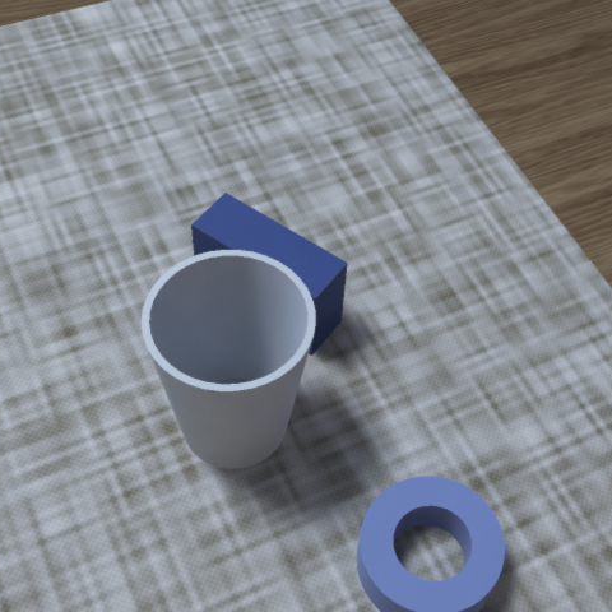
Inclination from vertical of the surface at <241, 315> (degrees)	7
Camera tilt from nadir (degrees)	36
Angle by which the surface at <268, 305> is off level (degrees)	83
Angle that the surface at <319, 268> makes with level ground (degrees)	0
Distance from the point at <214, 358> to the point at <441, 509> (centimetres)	11.9
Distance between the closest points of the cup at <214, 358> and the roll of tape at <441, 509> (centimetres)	5.0
